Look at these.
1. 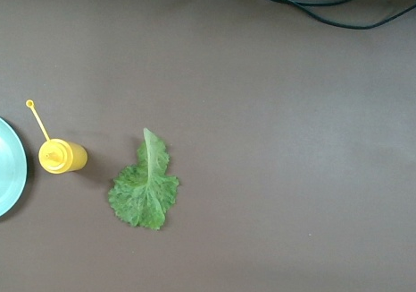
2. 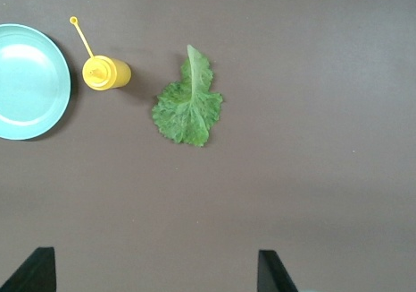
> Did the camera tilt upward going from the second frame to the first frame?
Yes.
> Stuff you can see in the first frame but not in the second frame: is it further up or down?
Up.
